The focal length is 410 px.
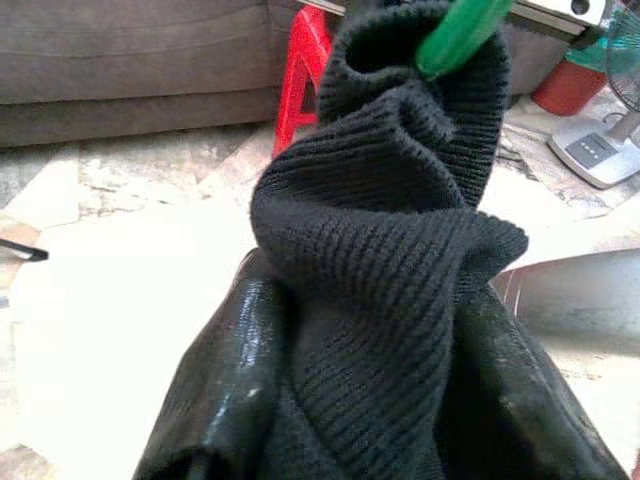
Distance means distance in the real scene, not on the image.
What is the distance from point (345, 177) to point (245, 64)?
93.2 centimetres

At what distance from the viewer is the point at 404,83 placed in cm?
6.2

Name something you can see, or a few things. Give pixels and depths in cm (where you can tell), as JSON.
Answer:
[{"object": "green hanger", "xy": [463, 35]}, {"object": "knitted collar", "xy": [389, 260], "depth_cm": 5.5}]

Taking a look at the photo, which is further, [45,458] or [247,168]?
[247,168]

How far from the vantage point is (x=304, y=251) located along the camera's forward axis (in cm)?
6.2

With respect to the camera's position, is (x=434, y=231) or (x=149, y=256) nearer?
(x=434, y=231)

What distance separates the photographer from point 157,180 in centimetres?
100.8

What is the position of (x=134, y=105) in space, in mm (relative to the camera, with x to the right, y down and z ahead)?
(-424, -301, 905)

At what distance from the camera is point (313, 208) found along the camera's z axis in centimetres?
6.7

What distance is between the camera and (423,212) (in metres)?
0.065

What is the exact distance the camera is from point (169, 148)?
3.515 ft

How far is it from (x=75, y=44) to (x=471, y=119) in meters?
0.910

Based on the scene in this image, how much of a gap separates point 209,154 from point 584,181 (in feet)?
3.847

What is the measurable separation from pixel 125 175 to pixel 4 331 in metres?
0.424

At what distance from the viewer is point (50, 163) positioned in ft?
3.267

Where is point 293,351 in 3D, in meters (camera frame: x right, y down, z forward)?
(-0.005, 0.017, 0.062)

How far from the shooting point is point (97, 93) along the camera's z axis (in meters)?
0.843

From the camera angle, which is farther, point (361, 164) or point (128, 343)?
point (128, 343)
